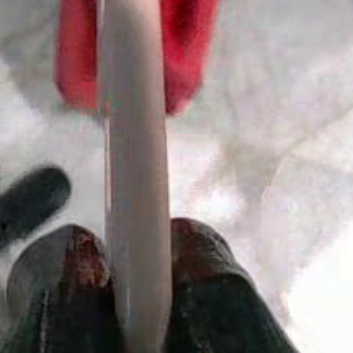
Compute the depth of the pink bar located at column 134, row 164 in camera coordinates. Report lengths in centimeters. 7.7
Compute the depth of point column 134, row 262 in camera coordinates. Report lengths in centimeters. 7.3
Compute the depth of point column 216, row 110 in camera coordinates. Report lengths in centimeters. 86.2
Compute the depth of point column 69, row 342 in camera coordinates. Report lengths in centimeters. 6.4
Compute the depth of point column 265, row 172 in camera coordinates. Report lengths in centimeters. 83.6
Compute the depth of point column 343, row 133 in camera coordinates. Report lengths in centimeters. 85.4
